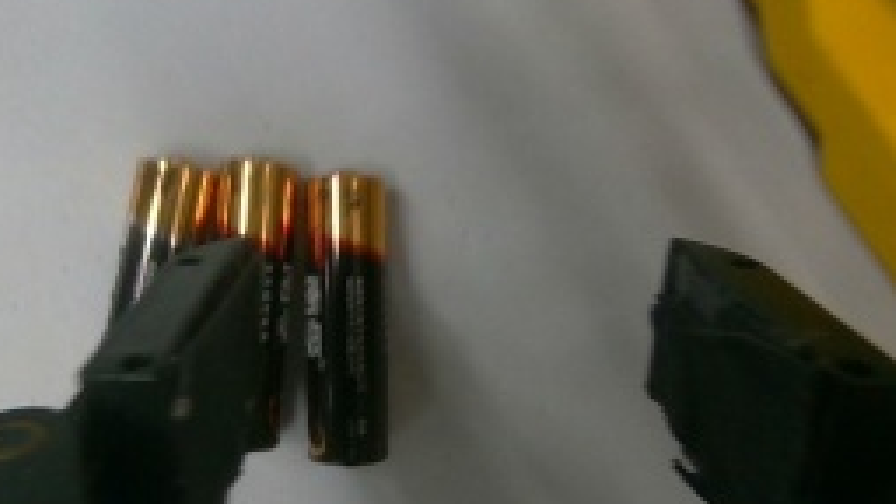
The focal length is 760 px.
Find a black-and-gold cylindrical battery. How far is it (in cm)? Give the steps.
Pixel: (341, 194)
Edges: (346, 173), (346, 463)
Size in pixels = 463 - 173 = 290 px
True size ~ 5.0 cm
Distance from the camera = focal length * true size / size in pixels = 760 * 5.0 / 290 = 13.1 cm
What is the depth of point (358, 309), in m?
0.130
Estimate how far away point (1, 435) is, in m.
0.066
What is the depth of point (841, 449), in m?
0.070
